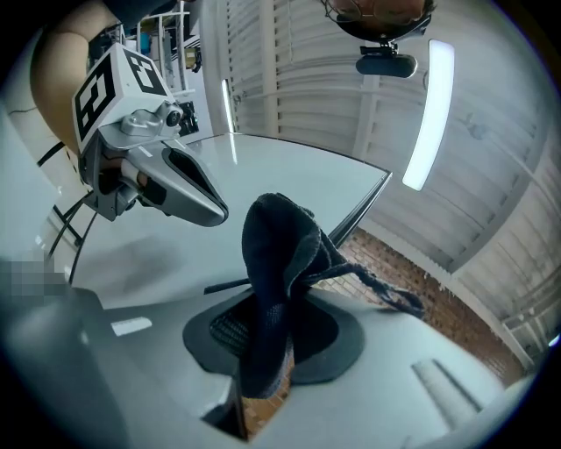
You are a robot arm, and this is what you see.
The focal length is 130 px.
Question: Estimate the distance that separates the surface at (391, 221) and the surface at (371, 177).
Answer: 1513 mm

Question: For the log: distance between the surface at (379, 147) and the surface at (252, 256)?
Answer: 1617 mm

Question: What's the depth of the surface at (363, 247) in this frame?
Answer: 1086 mm

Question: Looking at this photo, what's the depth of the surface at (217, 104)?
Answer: 2319 mm

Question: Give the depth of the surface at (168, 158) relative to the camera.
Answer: 98 mm

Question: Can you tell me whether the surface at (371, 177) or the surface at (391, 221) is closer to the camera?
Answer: The surface at (371, 177)

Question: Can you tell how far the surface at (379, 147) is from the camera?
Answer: 1048 mm

